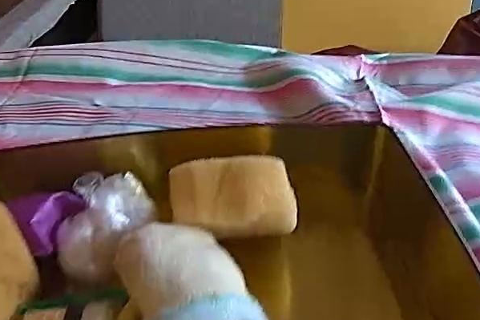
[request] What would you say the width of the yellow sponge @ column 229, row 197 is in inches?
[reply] 1.7 inches
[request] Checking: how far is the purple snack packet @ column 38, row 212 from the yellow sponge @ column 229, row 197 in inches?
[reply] 4.3 inches
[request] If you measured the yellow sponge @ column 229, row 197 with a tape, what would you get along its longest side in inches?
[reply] 2.5 inches
